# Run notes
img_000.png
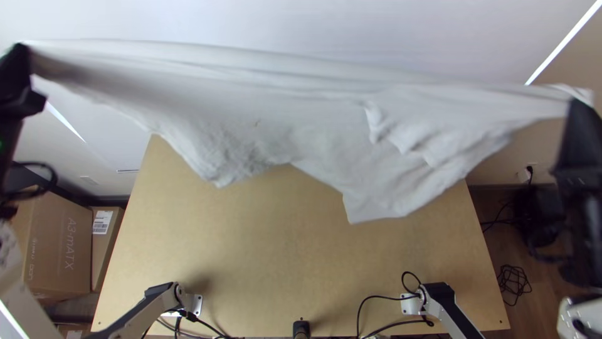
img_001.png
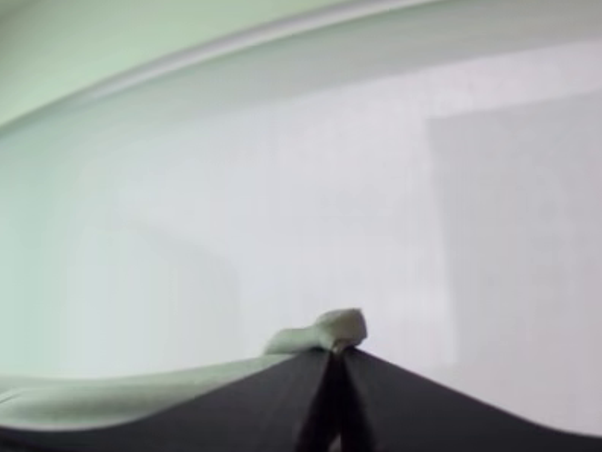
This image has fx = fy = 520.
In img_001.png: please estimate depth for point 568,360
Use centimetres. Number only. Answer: 56.9
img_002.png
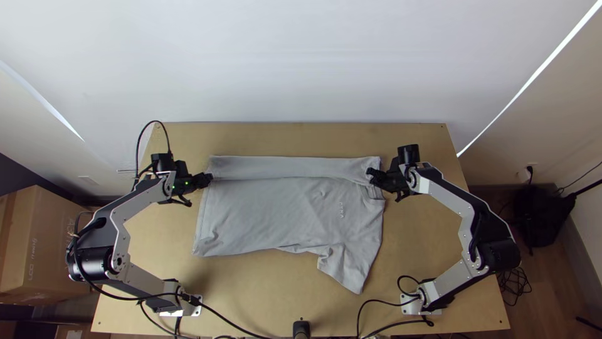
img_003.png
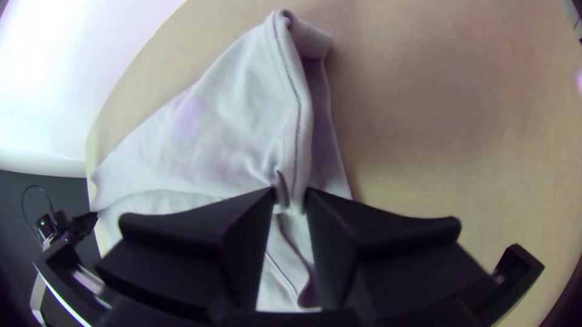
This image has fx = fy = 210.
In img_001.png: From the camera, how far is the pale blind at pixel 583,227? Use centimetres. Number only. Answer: 60.8
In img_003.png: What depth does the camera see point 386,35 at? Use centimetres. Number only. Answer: 11.5
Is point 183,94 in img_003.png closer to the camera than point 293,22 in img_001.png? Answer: yes
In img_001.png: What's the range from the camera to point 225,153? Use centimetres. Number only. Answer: 82.9
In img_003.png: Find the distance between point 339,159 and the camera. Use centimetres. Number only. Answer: 12.0
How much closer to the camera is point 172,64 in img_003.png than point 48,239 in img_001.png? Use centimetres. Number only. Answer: 70.5
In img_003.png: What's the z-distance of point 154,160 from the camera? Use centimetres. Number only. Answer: 18.7
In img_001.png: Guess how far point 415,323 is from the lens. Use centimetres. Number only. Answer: 65.0
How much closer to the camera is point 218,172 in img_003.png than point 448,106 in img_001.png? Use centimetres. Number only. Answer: 57.9
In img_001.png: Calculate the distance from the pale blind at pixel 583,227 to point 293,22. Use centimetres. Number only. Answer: 57.9
